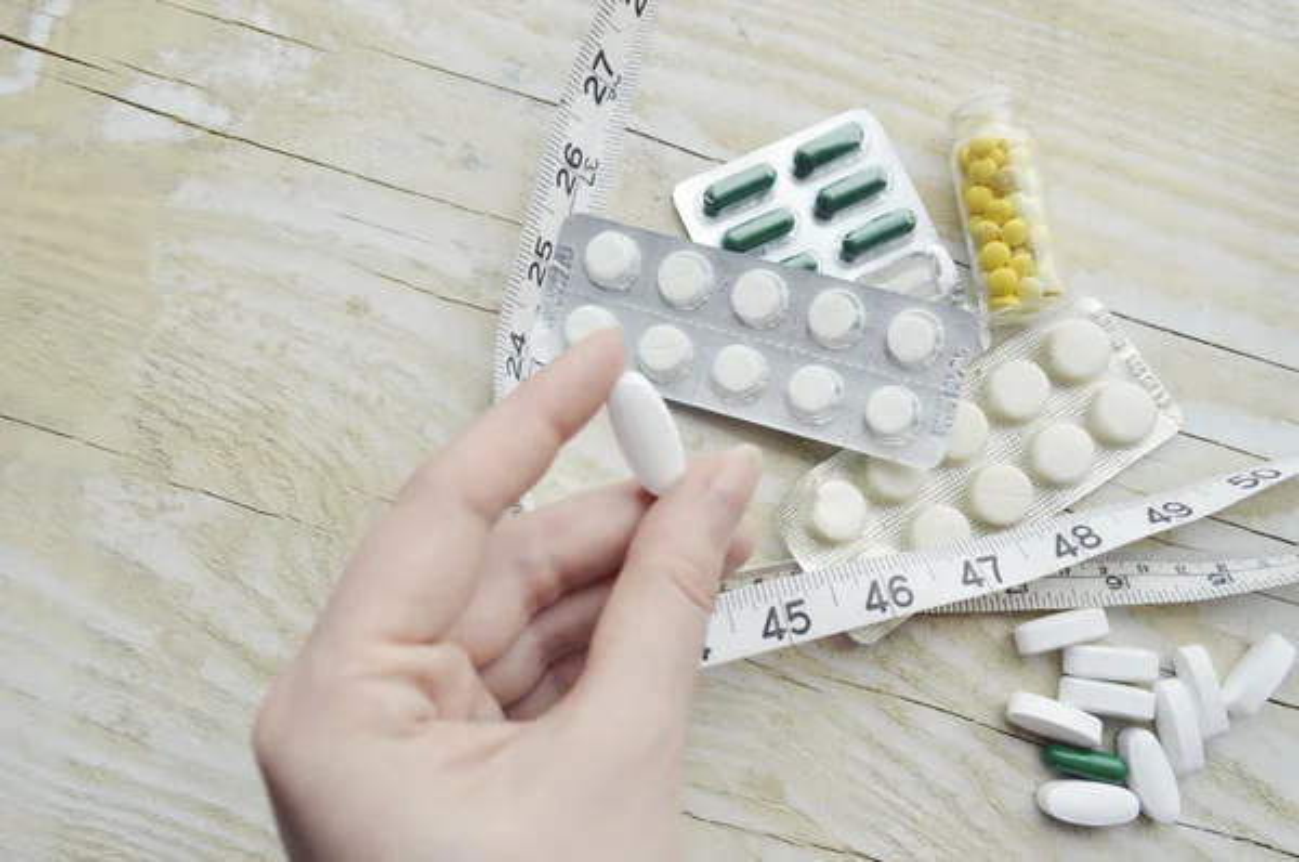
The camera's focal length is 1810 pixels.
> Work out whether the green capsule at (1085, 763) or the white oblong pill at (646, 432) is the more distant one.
The green capsule sits farther back.
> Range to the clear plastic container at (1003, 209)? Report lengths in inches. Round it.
Its depth is about 18 in.
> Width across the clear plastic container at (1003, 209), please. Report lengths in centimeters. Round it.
Approximately 2 cm.
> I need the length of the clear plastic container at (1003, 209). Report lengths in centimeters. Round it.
6 cm or so.
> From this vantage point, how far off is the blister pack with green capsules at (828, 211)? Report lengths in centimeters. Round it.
46 cm or so.
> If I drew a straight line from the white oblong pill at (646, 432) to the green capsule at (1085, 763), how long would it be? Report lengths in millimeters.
It's about 153 mm.
